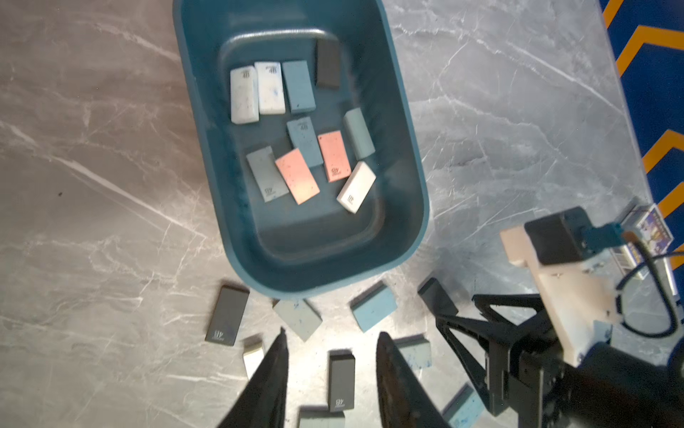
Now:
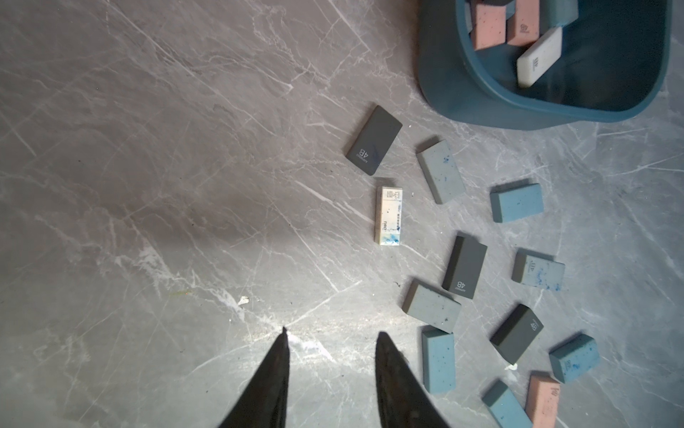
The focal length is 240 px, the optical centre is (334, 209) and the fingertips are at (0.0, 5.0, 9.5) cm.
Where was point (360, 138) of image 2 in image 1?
[211, 321]
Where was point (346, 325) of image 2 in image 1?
out of view
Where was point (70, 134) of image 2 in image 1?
out of view
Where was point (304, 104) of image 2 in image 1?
[157, 308]
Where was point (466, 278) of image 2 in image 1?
[342, 394]
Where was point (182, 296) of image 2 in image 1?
out of view
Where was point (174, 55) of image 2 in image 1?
[21, 319]
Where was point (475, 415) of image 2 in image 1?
out of view
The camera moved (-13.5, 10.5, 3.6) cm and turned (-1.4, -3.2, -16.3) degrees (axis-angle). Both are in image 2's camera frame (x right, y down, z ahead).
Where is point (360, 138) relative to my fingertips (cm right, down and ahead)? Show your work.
Match in image 1: (211, 321)
Lens distortion: small
Without the rotation = (211, 321) rotated by (1.4, 3.2, 16.3) degrees = (204, 275)
Parallax in x = 204 - 360 = -156 px
Pixels from centre = 204 - 334 = -130 px
Depth = (focal length · move right - pixels from centre · move ahead) / parallax = (240 · (-13.5) - (-130) · 3.6) / (-156) = (-3240 - (-468)) / (-156) = -2772 / (-156) = 17.8 cm
Right of the camera ≈ 1.9 cm
Down from the camera ≈ -5.0 cm
Offset = (right, down, depth) - fingertips = (1.9, -5.0, 17.8) - (0.0, 5.0, 9.5) = (1.9, -10.0, 8.3) cm
Would the fingertips close on that exact spot? no
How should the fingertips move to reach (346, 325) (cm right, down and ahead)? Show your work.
Match in image 1: out of view, so can't triangulate
Depth ≈ 19.1 cm
Right of the camera ≈ 1.0 cm
Down from the camera ≈ 8.6 cm
Offset = (right, down, depth) - fingertips = (1.0, 8.6, 19.1) - (0.0, 5.0, 9.5) = (1.0, 3.6, 9.6) cm
Would the fingertips close on that exact spot? no
